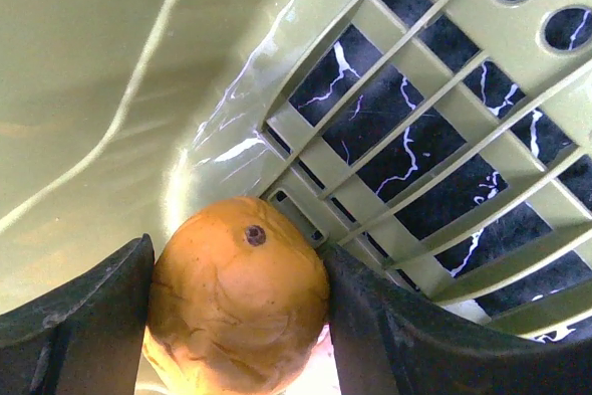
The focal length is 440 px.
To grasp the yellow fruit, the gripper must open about 0.060 m.
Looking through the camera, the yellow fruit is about 0.116 m away.
